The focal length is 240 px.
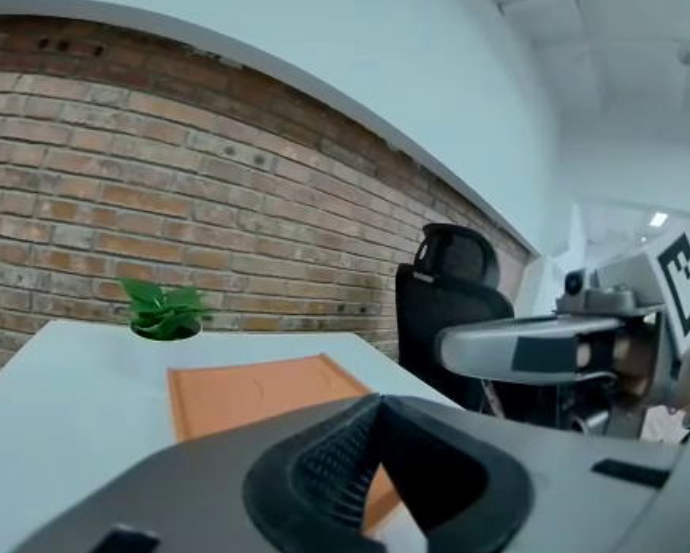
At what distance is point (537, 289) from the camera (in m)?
2.01

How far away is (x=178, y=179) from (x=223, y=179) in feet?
0.40

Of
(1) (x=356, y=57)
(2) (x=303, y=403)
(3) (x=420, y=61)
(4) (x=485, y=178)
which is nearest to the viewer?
(2) (x=303, y=403)

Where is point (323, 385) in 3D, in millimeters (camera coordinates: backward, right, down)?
(-337, -34, 161)

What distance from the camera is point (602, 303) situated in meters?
0.11

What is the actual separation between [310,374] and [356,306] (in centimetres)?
61.5

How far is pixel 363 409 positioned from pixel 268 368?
11.35 inches

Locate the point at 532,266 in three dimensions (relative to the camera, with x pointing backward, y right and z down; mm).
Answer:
(-2063, 1965, -106)

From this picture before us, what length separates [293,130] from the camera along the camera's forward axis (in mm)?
678

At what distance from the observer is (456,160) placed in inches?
35.93

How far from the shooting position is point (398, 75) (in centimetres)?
66.3

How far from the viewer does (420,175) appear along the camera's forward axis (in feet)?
3.27

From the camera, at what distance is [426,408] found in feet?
0.29

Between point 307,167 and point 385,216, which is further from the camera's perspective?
point 385,216

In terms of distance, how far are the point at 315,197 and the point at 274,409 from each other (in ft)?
2.15

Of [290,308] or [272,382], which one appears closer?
[272,382]

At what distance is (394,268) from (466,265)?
43.5cm

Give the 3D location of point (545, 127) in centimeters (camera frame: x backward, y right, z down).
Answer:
(-150.3, 175.6, -138.0)

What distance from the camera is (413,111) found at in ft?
2.41

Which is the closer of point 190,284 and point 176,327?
point 176,327

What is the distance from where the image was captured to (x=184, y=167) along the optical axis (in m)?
0.56

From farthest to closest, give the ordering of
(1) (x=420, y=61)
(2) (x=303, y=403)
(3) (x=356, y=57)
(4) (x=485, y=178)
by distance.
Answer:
(4) (x=485, y=178)
(1) (x=420, y=61)
(3) (x=356, y=57)
(2) (x=303, y=403)

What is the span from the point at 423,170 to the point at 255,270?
0.83m
